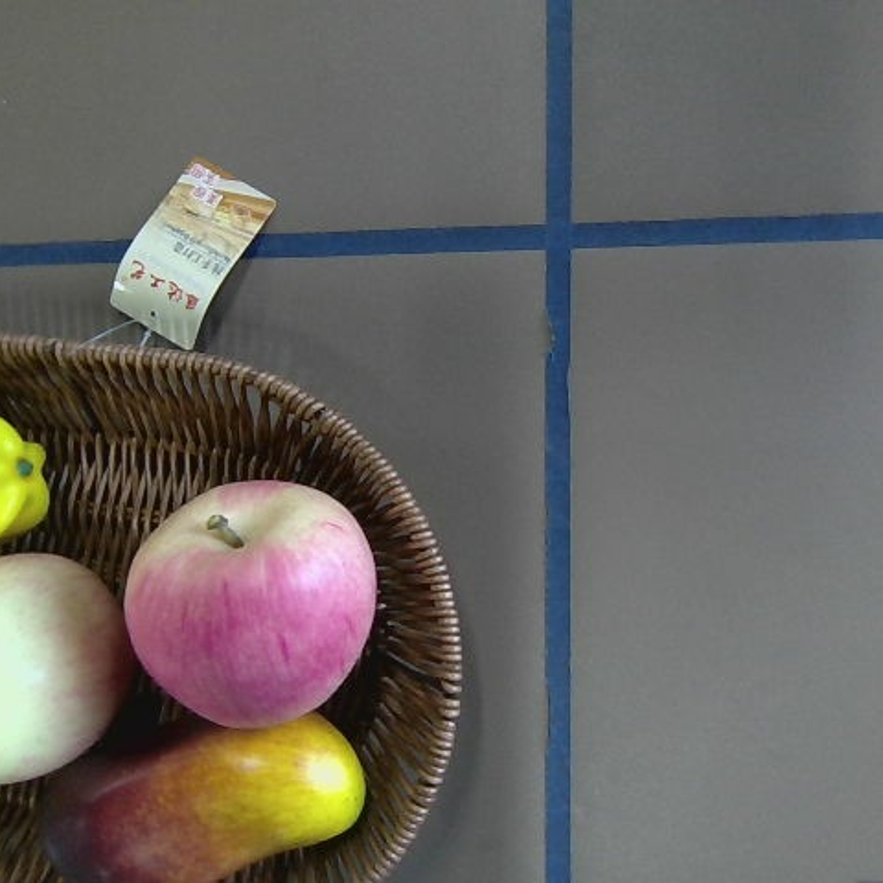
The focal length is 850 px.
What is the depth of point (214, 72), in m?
0.356
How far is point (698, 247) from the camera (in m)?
0.332
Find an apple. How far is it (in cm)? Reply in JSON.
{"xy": [252, 584], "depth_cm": 26.3}
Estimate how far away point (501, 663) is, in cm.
34.2
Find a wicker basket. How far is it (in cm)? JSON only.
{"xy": [138, 427], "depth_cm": 34.3}
